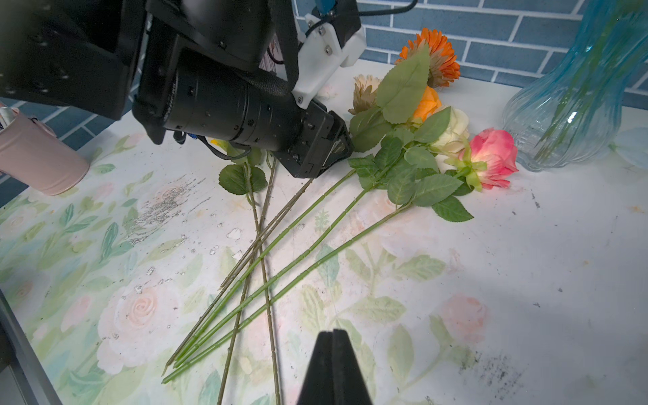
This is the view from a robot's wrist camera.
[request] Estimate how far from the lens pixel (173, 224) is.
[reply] Roughly 36.4 cm.
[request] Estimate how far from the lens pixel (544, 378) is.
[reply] Roughly 21.0 cm.
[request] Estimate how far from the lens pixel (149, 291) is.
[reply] Roughly 31.2 cm.
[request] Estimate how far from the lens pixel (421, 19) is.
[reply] Roughly 43.5 cm.
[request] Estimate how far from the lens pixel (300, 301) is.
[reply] Roughly 27.7 cm.
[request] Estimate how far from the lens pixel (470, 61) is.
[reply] Roughly 44.1 cm.
